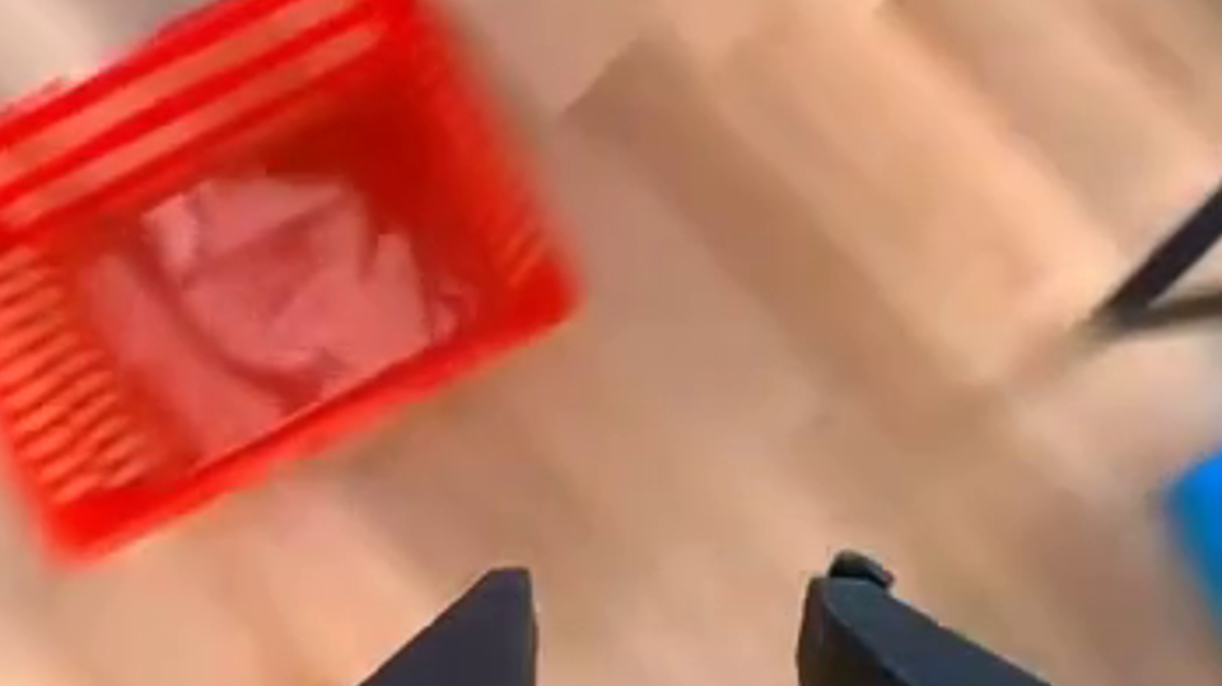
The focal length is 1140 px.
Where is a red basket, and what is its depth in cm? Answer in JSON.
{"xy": [232, 246], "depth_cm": 33.9}
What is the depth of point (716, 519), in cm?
34.1
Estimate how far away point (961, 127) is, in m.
0.343
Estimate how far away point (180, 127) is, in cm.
33.0
